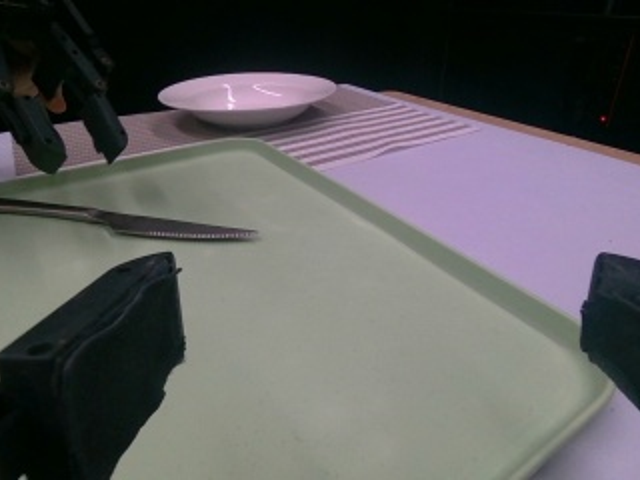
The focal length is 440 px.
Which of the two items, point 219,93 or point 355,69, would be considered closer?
point 219,93

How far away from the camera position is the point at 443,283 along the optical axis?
23.5 centimetres

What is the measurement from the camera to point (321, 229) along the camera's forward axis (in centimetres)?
28.9

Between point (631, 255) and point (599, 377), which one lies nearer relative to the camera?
point (599, 377)

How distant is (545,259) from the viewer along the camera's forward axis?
25.8 cm

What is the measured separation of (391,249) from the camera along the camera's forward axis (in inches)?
10.46

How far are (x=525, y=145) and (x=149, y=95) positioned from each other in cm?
59.7

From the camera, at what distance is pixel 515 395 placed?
0.17 m

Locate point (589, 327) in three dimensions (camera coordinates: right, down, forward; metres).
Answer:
(0.055, 0.018, 0.085)

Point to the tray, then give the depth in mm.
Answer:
(341, 351), 195 mm

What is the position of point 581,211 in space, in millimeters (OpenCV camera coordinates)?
(194, -22, 311)

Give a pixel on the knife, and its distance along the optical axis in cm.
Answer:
(155, 229), 28.7 cm

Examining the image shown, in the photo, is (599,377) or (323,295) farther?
(323,295)

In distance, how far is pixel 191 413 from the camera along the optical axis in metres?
0.17

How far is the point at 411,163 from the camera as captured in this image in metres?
0.40

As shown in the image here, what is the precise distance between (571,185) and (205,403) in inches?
13.10

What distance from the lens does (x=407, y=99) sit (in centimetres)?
61.8

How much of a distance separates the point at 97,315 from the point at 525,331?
0.623 ft

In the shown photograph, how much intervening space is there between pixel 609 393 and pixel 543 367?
0.03 metres

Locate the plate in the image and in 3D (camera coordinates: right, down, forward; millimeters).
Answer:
(247, 95), at (-97, -195, 588)
